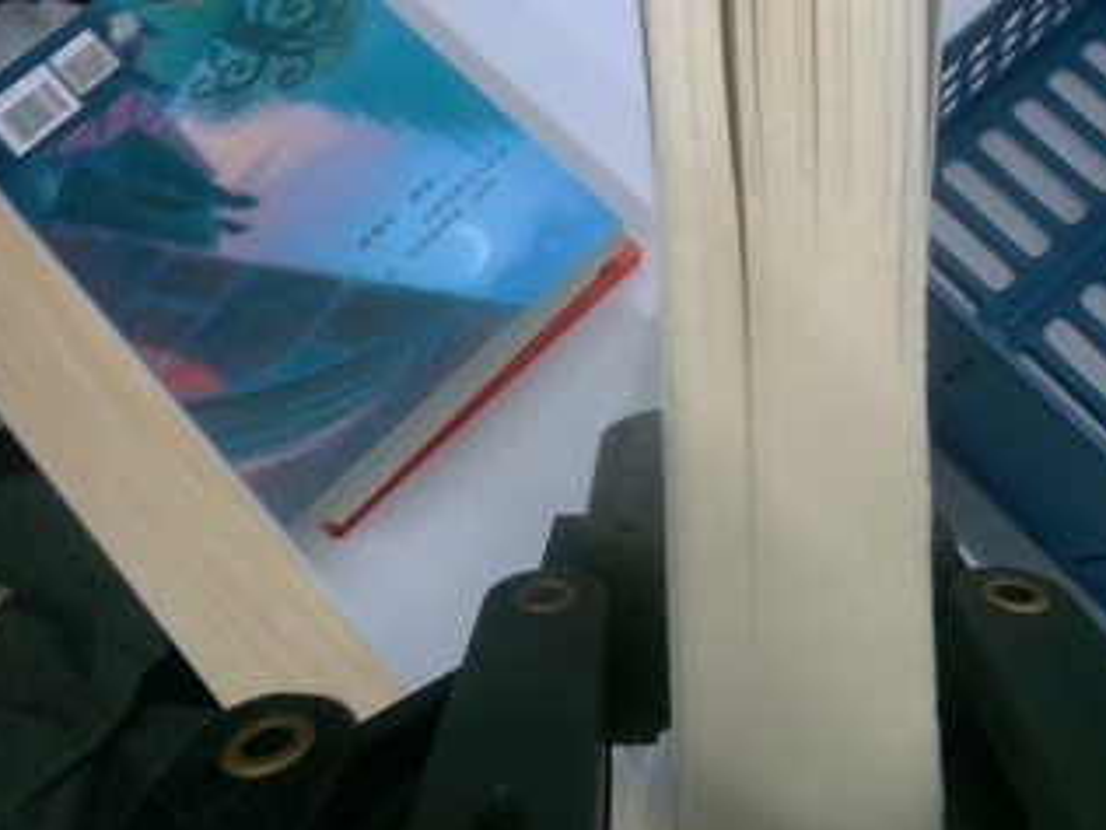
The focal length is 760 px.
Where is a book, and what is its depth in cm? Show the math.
Position in the image: (337, 246)
Edges: (129, 340), (438, 56)
Span in pixels = sqrt((438 - 129)**2 + (340 - 56)**2) = 420 px
True span ~ 16.5 cm
Depth = focal length * true span / span in pixels = 760 * 16.5 / 420 = 29.9 cm
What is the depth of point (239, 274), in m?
0.29
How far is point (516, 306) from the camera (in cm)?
28.6
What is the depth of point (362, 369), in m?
0.28
